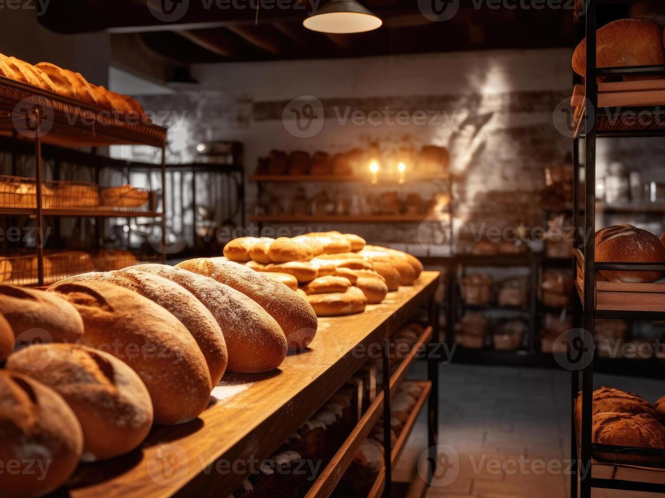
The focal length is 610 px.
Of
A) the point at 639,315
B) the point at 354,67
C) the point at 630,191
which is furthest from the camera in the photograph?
the point at 354,67

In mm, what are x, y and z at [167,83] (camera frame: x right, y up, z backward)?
(-1948, 1957, -7226)

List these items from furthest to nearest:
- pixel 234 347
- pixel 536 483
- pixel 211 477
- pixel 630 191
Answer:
pixel 630 191 > pixel 536 483 > pixel 234 347 > pixel 211 477

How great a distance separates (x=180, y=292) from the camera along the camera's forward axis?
1.15m

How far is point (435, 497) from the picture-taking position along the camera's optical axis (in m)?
3.04

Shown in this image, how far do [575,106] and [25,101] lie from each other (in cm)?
250

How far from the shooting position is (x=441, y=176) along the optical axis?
6.15 meters

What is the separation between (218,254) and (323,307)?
498 cm

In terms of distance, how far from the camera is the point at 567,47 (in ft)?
20.3

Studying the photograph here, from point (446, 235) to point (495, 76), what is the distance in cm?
175

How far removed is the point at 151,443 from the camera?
88 cm

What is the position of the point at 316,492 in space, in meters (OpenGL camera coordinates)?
(-0.04, -0.56, -1.41)

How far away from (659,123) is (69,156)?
4379 mm

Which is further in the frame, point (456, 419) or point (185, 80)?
point (185, 80)

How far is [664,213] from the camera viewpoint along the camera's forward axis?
19.3 feet

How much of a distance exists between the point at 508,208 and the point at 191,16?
3.68m

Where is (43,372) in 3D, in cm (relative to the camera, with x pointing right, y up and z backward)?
(-36, -15, -76)

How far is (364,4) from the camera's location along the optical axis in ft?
15.4

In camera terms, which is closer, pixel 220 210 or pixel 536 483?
pixel 536 483

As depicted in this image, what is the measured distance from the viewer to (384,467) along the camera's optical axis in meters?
2.29

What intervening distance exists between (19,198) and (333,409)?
229 centimetres

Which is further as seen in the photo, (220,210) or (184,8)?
(220,210)

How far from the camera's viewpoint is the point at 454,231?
6.60 m
